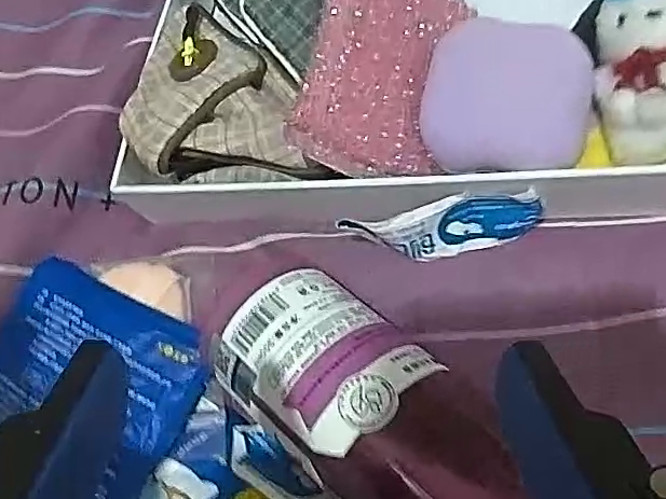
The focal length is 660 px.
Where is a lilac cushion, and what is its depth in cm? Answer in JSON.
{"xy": [503, 99], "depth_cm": 22.9}
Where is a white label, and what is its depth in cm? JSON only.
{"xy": [357, 424], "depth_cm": 17.9}
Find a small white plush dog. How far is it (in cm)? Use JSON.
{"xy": [662, 85], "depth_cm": 19.7}
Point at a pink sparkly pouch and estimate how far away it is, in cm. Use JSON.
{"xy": [369, 68], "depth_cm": 24.5}
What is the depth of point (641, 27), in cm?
21.2
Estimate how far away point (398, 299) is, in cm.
23.8
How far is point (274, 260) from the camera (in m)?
0.266
